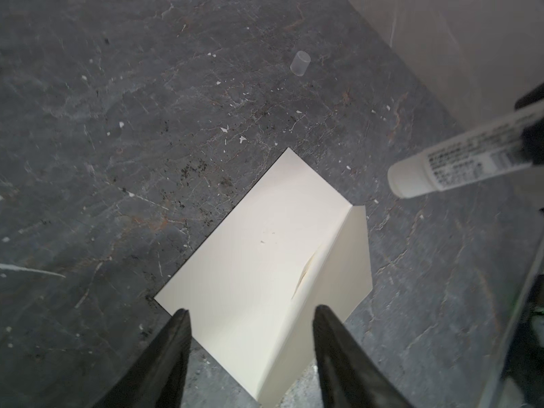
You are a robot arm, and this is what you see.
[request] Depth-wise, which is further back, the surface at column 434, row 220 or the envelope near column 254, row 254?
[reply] surface at column 434, row 220
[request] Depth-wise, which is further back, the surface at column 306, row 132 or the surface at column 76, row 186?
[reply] surface at column 306, row 132
